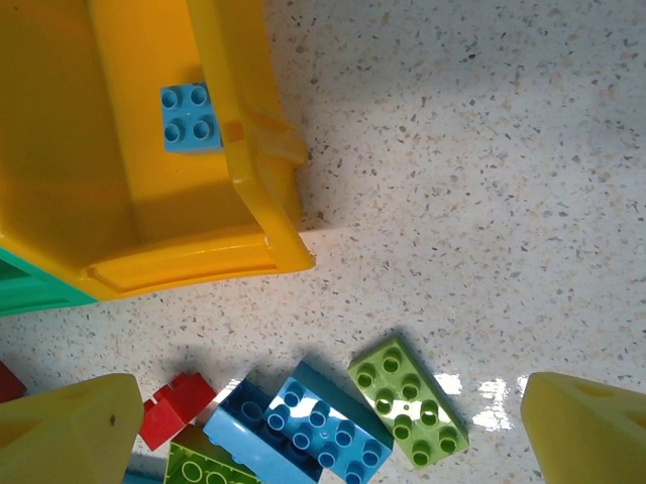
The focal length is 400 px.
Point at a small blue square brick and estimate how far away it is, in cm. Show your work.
Pixel: (192, 116)
Opposite edges: (185, 84), (194, 153)
Size in the image = sqrt((194 - 185)^2 + (153 - 84)^2) = 70 px
Physical size ≈ 3.3 cm
Distance = focal length * physical size / size in the image = 400 * 3.3 / 70 = 18.9 cm
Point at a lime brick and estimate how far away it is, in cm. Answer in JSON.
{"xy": [409, 400], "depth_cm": 19.3}
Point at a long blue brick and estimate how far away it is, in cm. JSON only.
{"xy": [323, 424], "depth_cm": 19.7}
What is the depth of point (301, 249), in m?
0.167
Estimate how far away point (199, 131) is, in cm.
19.3
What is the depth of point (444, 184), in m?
0.189
